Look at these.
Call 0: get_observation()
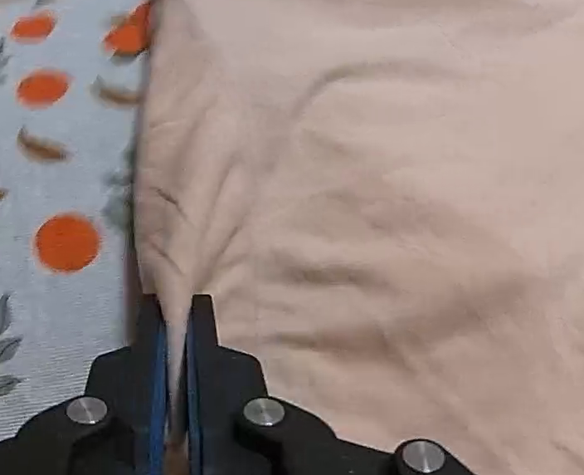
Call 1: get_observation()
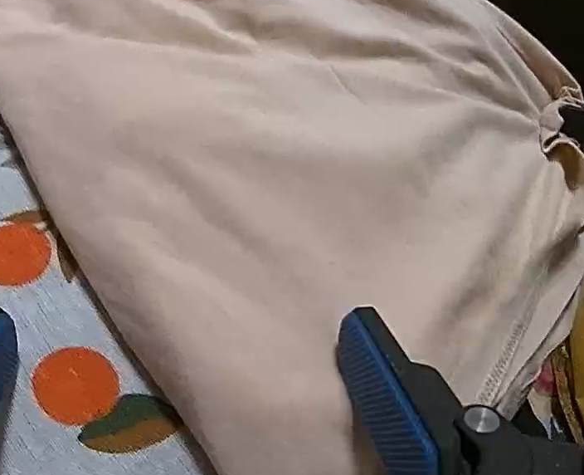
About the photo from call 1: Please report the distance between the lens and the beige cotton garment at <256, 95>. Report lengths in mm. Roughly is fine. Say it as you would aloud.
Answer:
one hundred seventy-three millimetres
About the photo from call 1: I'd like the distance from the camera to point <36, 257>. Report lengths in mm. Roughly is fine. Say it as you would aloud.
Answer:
one hundred twenty-six millimetres
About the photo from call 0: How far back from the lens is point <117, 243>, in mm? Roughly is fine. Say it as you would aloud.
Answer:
one hundred forty-nine millimetres
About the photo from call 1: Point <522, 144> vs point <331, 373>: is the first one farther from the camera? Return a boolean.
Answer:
true
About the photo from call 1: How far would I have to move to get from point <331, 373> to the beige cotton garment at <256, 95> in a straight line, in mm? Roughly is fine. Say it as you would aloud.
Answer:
ninety-eight millimetres
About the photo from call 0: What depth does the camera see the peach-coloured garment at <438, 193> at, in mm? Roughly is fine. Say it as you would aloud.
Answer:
one hundred sixty-eight millimetres
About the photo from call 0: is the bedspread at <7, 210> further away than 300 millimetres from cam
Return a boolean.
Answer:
false
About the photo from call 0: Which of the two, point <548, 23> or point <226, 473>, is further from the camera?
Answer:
point <548, 23>
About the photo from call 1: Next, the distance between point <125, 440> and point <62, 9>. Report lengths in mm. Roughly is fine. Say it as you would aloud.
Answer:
one hundred fifty-eight millimetres
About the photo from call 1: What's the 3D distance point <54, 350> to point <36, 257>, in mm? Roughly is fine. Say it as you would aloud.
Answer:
twenty-eight millimetres
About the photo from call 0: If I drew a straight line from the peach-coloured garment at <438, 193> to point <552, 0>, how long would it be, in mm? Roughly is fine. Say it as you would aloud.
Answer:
two hundred millimetres
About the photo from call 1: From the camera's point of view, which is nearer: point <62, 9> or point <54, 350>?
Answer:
point <54, 350>
